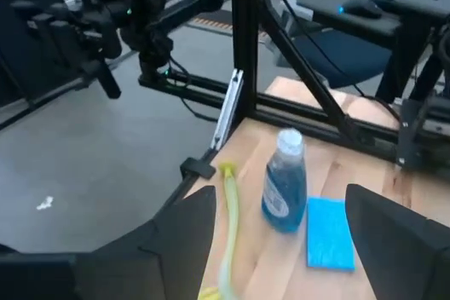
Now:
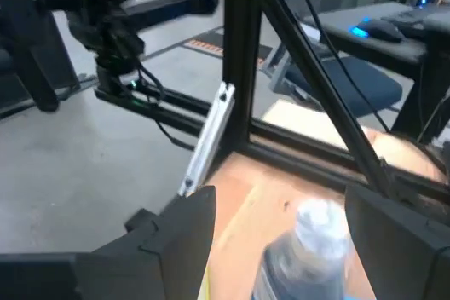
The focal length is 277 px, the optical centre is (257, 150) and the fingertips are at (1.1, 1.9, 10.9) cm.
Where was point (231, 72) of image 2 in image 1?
[239, 60]
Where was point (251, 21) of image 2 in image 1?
[251, 19]
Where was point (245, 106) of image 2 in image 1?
[251, 84]
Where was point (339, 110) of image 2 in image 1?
[314, 83]
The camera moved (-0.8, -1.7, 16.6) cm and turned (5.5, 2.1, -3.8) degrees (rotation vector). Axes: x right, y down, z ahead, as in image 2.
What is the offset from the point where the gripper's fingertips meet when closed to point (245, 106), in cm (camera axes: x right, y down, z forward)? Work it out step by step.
In image 1: (251, 84)
Lens distortion: small
Without the rotation = (251, 84) rotated by (-5.5, -2.1, 3.8) degrees = (244, 111)
Parallax in y = 111 - 106 = 5 px, too small to triangulate
Depth by eye: about 36.6 cm
Right of the camera = (x - centre x) * depth / focal length = (245 - 257) * 36.6 / 277 = -1.6 cm
Down from the camera = (y - centre y) * depth / focal length = (106 - 150) * 36.6 / 277 = -5.8 cm
From the fingertips = (right, down, depth) - fingertips = (-1.6, -5.8, 36.6) - (1.1, 1.9, 10.9) = (-2.7, -7.7, 25.7) cm
Is that point where the fingertips would close? no
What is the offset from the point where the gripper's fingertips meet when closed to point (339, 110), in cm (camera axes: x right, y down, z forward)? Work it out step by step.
In image 1: (314, 83)
Lens distortion: small
Without the rotation = (314, 83) rotated by (-5.5, -2.1, 3.8) degrees = (306, 114)
Parallax in x = 306 - 339 = -33 px
Pixels from centre = 306 - 257 = 49 px
Depth = (focal length * move right - pixels from centre * move ahead) / parallax = (277 * (-0.8) - 49 * 16.6) / (-33) = (-221.6 - 813.4) / (-33) = -1035 / (-33) = 31.4 cm
Right of the camera = (x - centre x) * depth / focal length = (339 - 257) * 31.4 / 277 = 9.3 cm
Down from the camera = (y - centre y) * depth / focal length = (110 - 150) * 31.4 / 277 = -4.5 cm
From the fingertips = (right, down, depth) - fingertips = (9.3, -4.5, 31.4) - (1.1, 1.9, 10.9) = (8.2, -6.4, 20.5) cm
Is that point where the fingertips would close? no
